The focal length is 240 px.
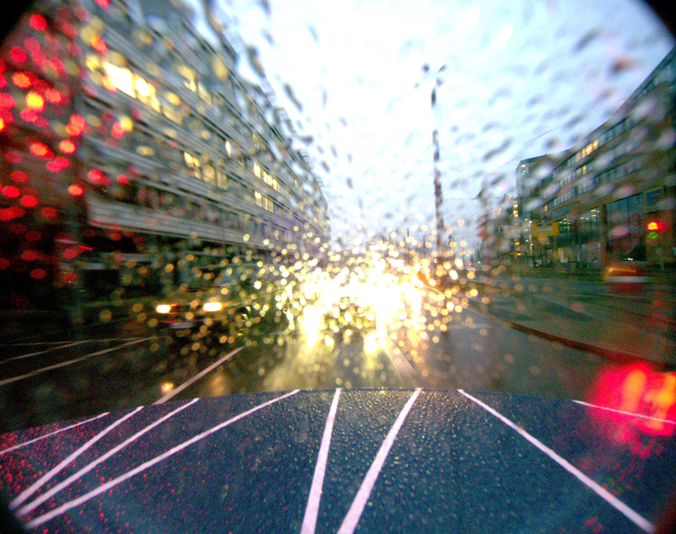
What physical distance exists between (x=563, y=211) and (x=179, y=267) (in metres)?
68.3

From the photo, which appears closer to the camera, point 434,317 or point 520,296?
point 434,317

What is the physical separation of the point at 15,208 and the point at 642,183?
60.7 metres

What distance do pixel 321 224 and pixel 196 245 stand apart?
42395mm

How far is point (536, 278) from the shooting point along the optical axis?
76.8 feet

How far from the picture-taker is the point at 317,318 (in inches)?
326

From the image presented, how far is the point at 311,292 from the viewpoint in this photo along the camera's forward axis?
12.9 m

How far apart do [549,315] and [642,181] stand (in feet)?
151

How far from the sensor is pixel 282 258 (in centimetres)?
3467

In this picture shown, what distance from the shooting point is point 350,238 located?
697 cm

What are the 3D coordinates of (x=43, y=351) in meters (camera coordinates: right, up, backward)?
(-8.05, -2.22, -6.46)

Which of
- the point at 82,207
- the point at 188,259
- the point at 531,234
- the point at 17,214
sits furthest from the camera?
the point at 531,234

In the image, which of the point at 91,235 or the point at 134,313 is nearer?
the point at 134,313

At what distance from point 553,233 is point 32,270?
55.1 meters

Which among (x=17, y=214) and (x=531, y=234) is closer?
(x=17, y=214)

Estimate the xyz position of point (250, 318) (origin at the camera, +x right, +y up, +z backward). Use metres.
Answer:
(-2.35, -1.30, -6.29)

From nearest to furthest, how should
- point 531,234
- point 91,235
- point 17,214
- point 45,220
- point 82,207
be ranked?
point 82,207 → point 17,214 → point 45,220 → point 91,235 → point 531,234

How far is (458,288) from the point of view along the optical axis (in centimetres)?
1594

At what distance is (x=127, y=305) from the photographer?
14.5 meters

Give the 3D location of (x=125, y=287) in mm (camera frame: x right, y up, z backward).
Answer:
(-13531, -1150, -15003)

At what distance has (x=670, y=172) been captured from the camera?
29668 mm

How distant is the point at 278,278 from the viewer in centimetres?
839

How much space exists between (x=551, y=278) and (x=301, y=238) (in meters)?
32.9
